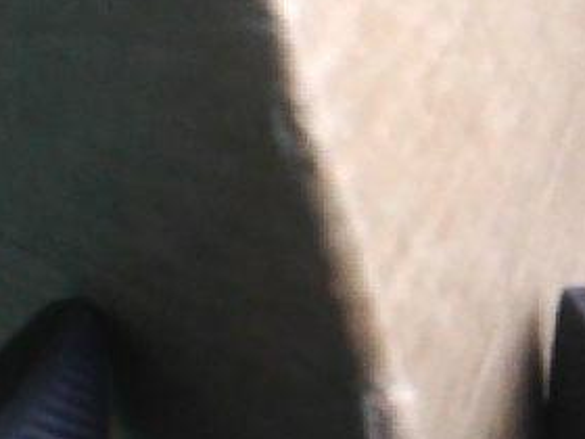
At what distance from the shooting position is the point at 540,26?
0.126 metres

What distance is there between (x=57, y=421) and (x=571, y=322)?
0.174 ft

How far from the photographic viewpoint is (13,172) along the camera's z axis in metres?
0.116

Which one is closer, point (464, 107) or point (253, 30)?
point (253, 30)

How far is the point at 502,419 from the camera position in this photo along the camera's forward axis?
0.387 feet

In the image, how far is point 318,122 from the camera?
0.260ft

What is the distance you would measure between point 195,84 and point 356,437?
3.6cm

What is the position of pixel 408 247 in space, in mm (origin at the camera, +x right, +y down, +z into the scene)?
(10, 3, 94)

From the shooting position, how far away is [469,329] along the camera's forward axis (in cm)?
10.8

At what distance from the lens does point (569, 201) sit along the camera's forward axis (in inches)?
5.53

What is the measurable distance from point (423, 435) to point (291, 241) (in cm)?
2.5

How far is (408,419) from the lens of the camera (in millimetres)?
96

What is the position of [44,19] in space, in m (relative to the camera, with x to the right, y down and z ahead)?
(-0.023, -0.018, 0.094)

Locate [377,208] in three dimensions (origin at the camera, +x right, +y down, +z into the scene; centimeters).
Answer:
(0.7, -0.1, 8.8)

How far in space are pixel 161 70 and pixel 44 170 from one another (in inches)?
1.19

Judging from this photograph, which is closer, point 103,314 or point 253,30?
point 253,30

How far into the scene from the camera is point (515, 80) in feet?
0.387

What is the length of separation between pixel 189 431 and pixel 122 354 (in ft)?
0.038

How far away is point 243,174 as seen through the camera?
3.37 inches

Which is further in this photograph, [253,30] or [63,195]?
[63,195]
